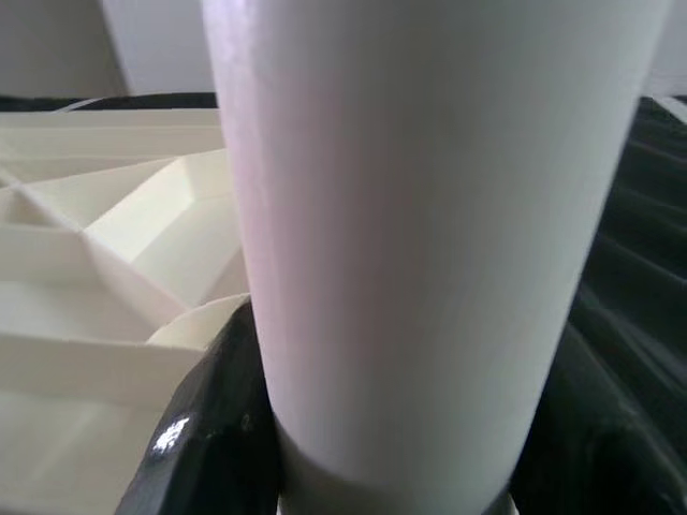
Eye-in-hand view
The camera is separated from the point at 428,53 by 0.037 m.
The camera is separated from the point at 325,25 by 0.039 m.
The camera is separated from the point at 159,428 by 0.061 m.
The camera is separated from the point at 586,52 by 0.038 m.
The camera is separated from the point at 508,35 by 0.036 m.
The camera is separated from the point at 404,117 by 0.040 m.
